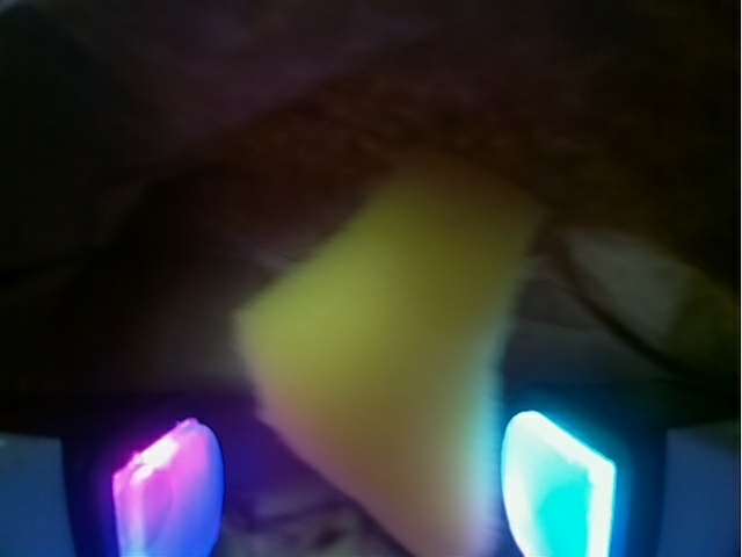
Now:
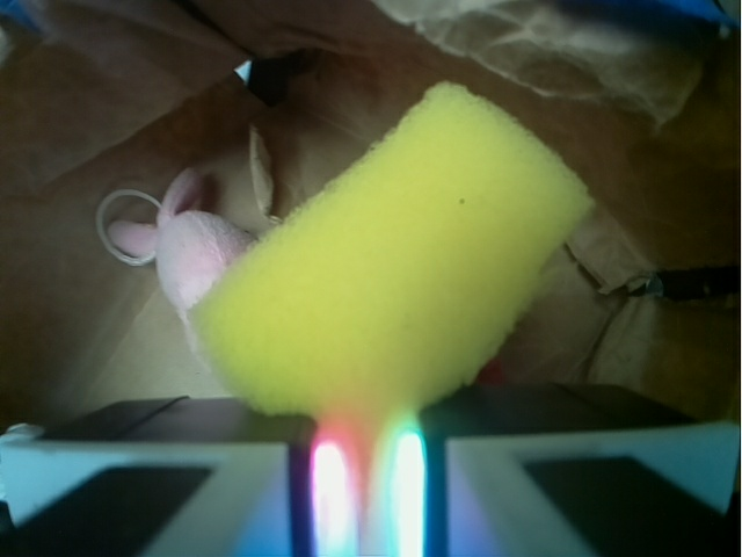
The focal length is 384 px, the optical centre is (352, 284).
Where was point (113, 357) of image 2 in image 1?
out of view
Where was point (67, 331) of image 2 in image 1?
out of view
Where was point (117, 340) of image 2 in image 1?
out of view
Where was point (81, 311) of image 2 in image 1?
out of view
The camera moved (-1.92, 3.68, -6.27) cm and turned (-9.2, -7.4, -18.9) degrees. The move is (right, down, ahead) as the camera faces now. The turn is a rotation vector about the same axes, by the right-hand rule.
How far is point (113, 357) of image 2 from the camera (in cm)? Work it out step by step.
Match in image 1: out of view, so can't triangulate
Depth ≈ 14.9 cm
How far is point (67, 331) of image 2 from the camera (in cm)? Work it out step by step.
Match in image 1: out of view, so can't triangulate
Depth ≈ 14.4 cm
